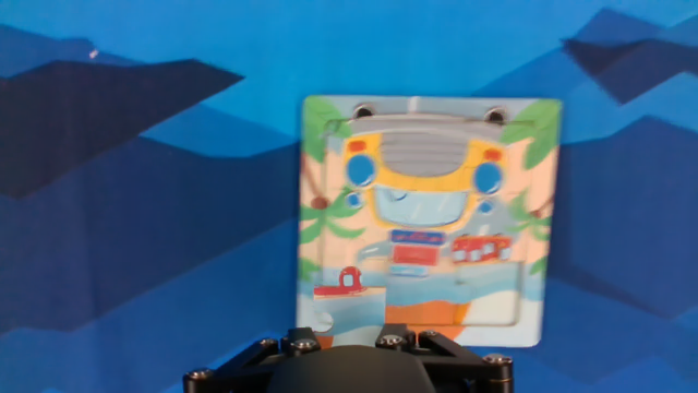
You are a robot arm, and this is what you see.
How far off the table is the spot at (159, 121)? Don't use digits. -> zero millimetres
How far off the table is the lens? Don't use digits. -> two hundred ninety-one millimetres
